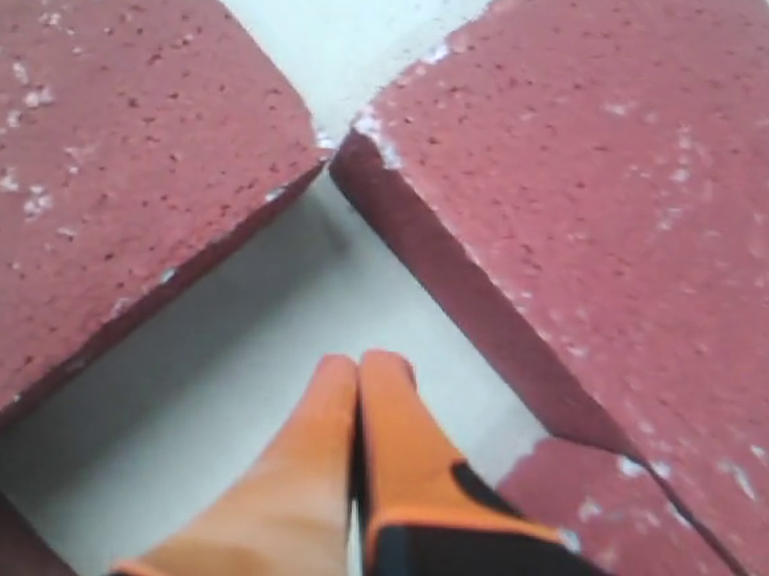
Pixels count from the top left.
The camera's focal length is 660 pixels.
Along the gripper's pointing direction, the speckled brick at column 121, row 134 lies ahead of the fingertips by 0.031 meters.
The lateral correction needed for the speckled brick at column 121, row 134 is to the left.
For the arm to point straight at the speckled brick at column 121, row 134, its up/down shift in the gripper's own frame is 0.043 meters up.
